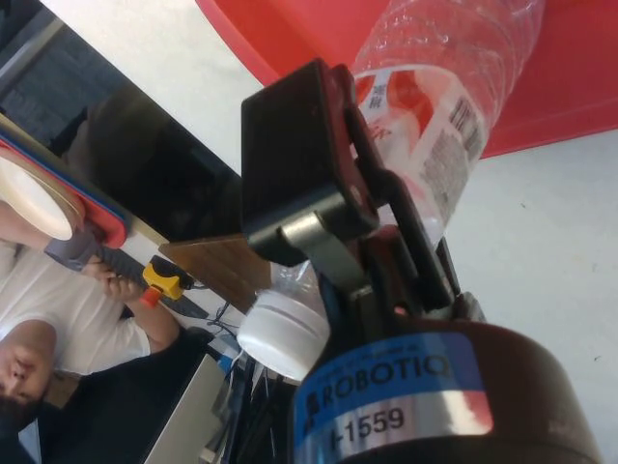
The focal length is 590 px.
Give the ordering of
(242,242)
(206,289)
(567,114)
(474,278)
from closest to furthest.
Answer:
(567,114), (474,278), (242,242), (206,289)

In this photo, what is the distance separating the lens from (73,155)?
1.441 metres

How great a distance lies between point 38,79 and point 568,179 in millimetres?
2619

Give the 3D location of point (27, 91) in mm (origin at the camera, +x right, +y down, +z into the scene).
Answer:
(-1292, -692, 2703)

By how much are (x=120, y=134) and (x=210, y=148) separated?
95.7 centimetres

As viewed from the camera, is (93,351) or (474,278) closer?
(474,278)

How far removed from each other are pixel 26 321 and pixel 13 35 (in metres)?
0.686

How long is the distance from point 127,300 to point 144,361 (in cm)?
33.5

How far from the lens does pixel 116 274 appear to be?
1546 mm

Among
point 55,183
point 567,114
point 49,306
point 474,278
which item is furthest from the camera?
point 49,306

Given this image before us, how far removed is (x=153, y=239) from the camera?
121.9cm

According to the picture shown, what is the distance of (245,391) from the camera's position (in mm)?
1056

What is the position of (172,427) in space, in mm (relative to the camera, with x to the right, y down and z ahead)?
(-311, 415, 1329)

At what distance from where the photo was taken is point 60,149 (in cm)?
155.6

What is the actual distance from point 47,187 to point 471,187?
865mm

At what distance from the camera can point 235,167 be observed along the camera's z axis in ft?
2.056

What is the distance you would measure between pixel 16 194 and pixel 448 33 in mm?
1172

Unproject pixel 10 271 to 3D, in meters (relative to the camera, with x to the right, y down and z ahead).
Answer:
(-0.772, 0.072, 1.523)

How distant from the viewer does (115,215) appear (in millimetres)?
1134

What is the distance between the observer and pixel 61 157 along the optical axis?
1.515m

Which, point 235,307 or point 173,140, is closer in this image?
point 235,307

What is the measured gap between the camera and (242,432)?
1.061 metres

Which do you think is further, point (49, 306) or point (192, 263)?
point (49, 306)
